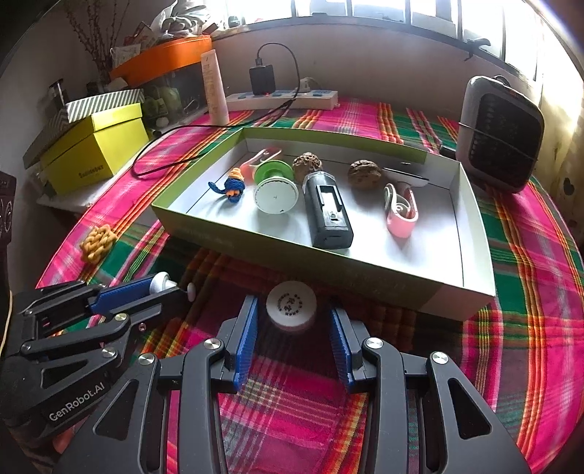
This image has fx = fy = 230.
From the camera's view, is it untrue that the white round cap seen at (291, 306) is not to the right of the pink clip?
No
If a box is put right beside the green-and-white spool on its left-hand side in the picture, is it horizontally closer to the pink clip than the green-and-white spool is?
No
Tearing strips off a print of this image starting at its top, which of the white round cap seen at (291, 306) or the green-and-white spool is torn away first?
The green-and-white spool
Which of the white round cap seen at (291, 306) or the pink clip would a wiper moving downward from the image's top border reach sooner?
The pink clip
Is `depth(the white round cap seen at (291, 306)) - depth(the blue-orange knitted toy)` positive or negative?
Negative
